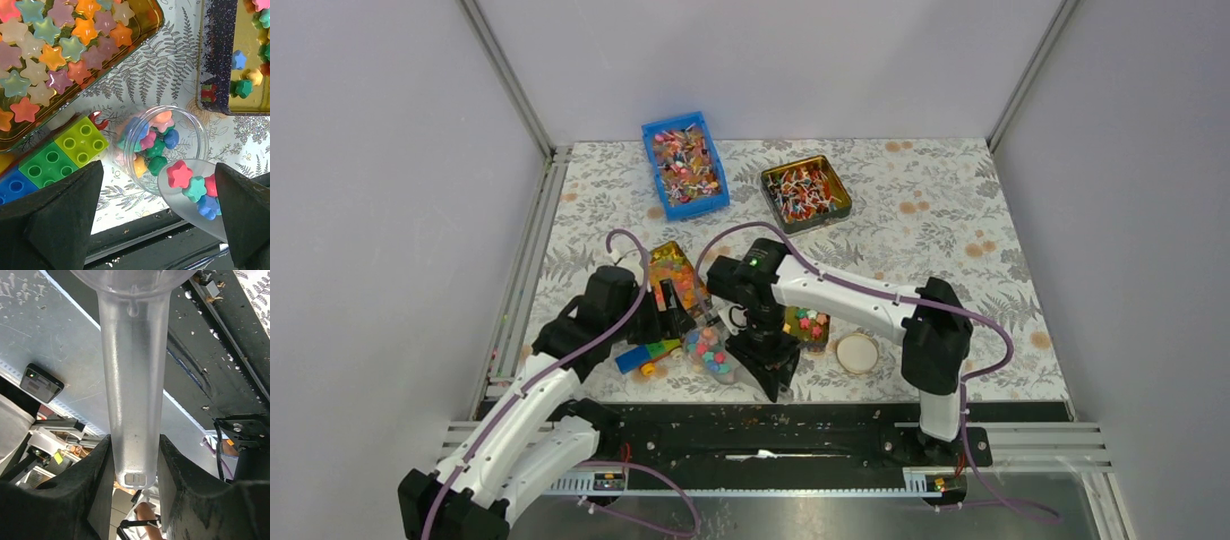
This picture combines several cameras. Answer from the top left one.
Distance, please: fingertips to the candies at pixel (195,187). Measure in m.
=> 0.06 m
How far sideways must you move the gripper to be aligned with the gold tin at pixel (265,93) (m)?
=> right: 0.15 m
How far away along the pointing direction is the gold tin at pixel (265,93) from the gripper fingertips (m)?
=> 0.19 m
